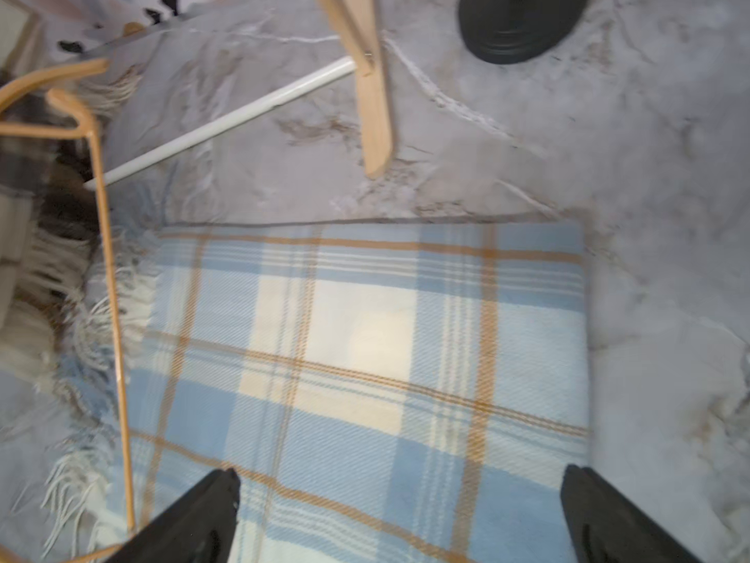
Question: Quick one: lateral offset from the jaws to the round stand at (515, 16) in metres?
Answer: 0.089 m to the right.

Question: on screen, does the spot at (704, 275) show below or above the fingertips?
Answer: Above.

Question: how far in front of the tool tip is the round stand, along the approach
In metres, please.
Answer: About 0.287 m.

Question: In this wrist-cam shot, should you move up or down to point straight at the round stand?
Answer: Up.

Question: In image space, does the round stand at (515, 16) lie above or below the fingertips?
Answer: Above.

